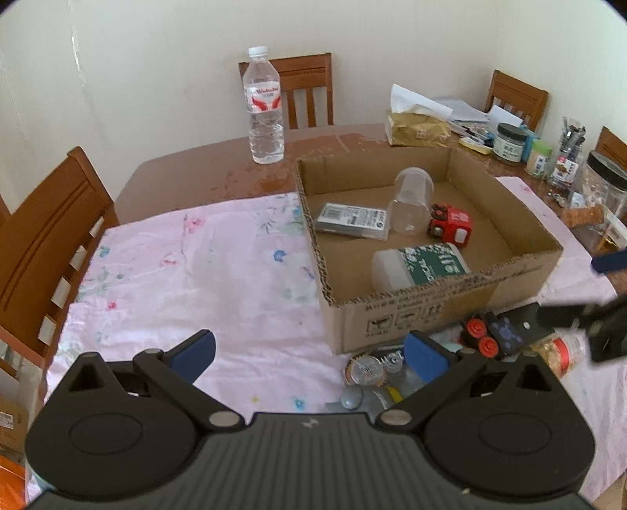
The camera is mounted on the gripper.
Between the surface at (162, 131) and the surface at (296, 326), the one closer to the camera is the surface at (296, 326).
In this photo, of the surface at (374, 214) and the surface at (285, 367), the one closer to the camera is the surface at (285, 367).
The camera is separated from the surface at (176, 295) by 301 millimetres.
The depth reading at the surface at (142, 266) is 339 millimetres.
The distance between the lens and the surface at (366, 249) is 315 millimetres.
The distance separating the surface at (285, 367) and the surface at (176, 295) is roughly 151 millimetres.
